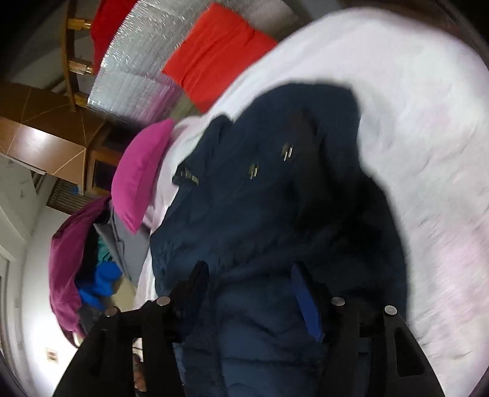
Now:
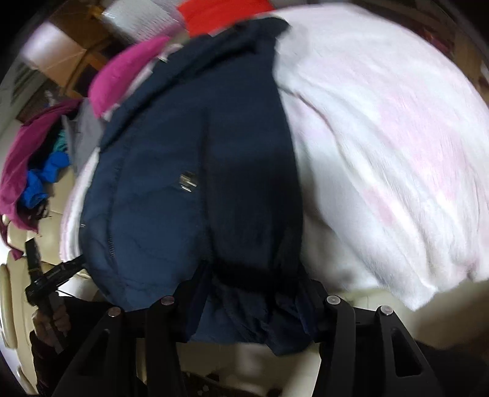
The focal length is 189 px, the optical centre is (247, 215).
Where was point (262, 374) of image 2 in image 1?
out of view
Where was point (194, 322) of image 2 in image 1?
on the gripper
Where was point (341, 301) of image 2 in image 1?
on the gripper
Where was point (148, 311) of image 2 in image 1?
on the gripper
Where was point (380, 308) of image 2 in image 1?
on the gripper
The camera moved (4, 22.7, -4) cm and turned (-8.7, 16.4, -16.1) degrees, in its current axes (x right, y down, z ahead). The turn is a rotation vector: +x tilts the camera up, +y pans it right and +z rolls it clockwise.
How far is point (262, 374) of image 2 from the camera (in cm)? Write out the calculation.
Match in image 1: out of view, so can't triangulate
Depth ≈ 42.9 cm
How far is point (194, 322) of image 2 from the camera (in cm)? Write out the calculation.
Match in image 1: it moves with the camera, so can't triangulate
Depth ≈ 7.6 cm
